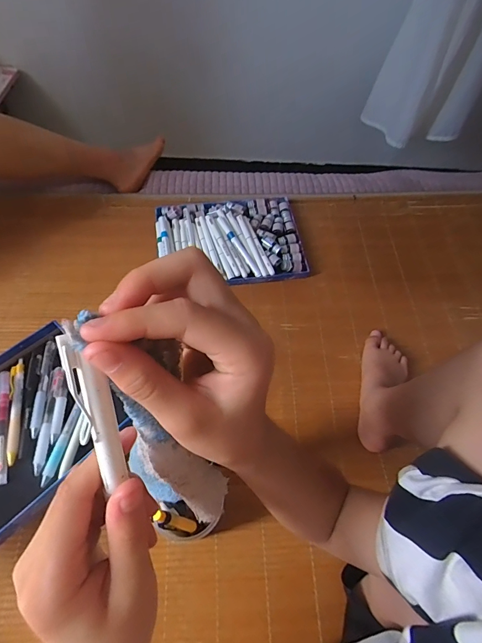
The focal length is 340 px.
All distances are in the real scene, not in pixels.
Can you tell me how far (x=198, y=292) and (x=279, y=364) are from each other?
1.417 feet

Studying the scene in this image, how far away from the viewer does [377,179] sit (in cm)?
74.4

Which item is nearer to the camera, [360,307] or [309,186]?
[360,307]

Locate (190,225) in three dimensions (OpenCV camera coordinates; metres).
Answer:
(-0.097, -0.186, 0.661)

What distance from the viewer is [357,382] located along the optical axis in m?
0.533

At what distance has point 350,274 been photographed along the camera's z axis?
638 mm

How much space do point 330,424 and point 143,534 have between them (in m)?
0.410

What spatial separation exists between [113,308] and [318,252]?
607 mm

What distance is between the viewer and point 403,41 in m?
0.915

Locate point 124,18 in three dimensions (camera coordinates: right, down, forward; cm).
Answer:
(-41.5, -107.5, 121.1)

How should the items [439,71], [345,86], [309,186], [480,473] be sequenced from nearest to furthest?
[480,473]
[309,186]
[439,71]
[345,86]

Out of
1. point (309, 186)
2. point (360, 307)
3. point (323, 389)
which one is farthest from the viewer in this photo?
point (309, 186)

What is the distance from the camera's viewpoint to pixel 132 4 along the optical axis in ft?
3.867

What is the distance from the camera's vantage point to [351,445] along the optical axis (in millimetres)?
496

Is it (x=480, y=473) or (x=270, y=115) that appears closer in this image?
(x=480, y=473)

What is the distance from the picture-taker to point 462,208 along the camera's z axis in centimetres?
59.8

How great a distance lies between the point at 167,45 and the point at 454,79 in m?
0.995

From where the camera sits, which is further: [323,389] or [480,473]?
[323,389]

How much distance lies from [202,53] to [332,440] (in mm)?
1441

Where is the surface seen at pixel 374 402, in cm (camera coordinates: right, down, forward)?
(17.2, 10.4, 43.9)

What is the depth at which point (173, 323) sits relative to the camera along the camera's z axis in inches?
4.81

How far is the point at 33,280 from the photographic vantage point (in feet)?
1.996

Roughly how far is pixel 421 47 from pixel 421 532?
112.7 centimetres
